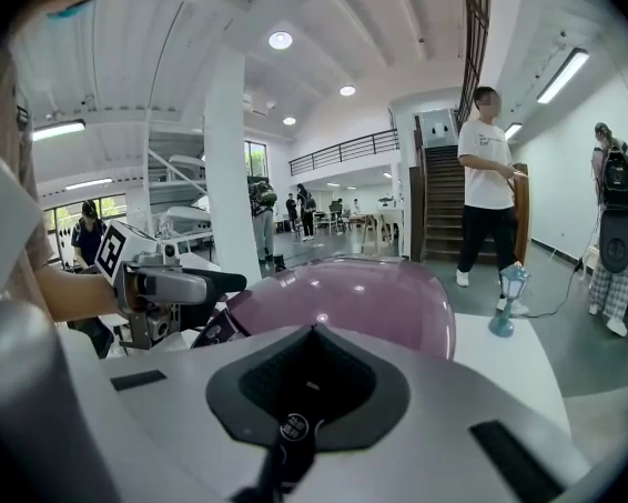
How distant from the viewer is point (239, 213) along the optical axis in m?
1.179

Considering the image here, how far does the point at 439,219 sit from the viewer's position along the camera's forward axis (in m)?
2.417

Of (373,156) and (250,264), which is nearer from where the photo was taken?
(250,264)

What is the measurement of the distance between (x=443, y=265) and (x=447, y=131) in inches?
266.93

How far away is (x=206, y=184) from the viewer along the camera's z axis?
3.597 feet

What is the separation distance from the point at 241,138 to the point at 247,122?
6.713 m

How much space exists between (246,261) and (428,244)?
2.454 meters

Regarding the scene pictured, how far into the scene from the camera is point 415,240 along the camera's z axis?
2.069 meters

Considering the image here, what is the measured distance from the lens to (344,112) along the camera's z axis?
571.6 cm

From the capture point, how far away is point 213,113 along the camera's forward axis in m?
0.922

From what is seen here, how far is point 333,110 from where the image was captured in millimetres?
5883

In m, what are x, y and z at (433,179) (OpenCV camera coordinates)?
(2.770, -1.654, 3.194)

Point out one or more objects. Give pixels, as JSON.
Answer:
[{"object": "lid", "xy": [351, 292]}]

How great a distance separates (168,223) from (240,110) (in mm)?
1046

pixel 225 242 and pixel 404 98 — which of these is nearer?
pixel 225 242

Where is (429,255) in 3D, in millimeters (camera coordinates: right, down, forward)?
(1677, 77, 2141)

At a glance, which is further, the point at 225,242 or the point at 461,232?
the point at 461,232

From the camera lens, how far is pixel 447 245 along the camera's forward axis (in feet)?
6.775
